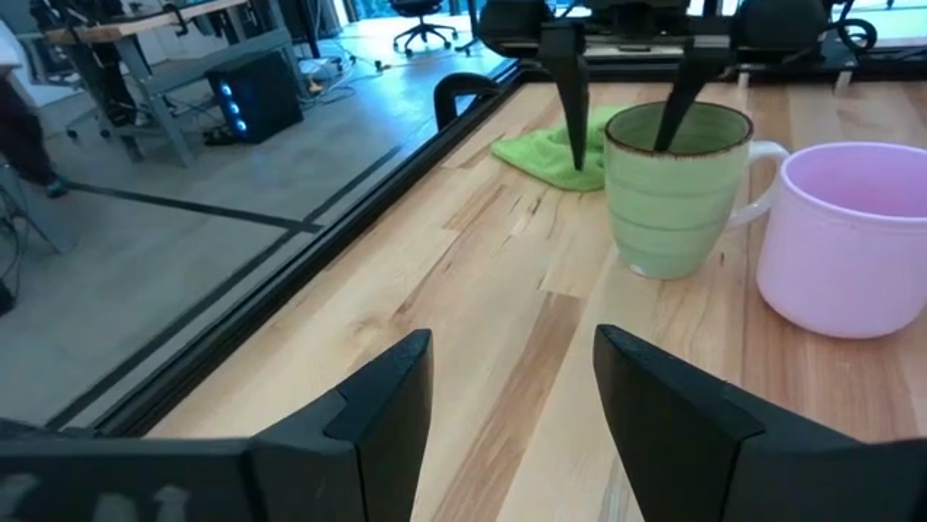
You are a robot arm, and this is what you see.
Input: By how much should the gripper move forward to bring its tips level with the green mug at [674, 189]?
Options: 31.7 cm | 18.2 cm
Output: 18.2 cm
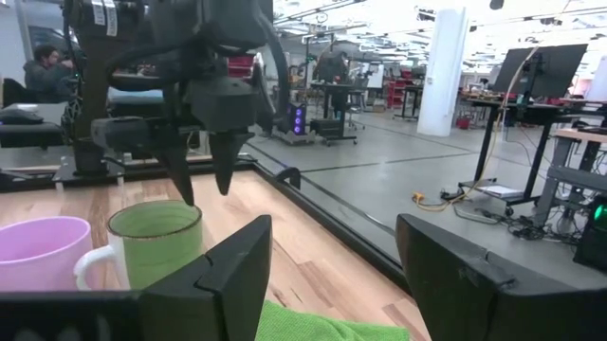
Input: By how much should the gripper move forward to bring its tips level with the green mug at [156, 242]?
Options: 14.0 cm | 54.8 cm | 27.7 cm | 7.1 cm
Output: 14.0 cm
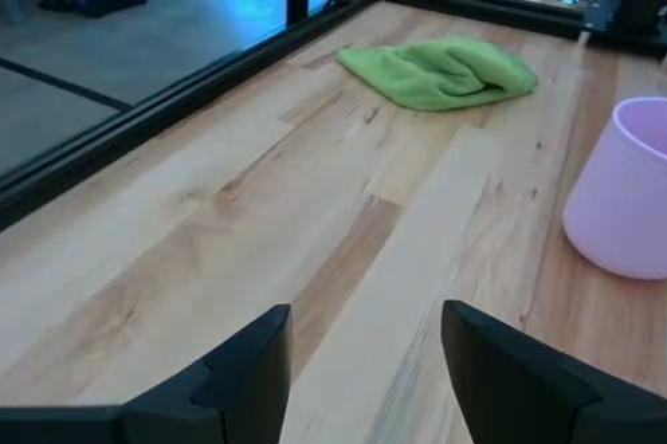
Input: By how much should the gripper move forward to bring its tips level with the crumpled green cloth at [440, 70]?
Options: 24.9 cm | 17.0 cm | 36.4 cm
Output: 36.4 cm
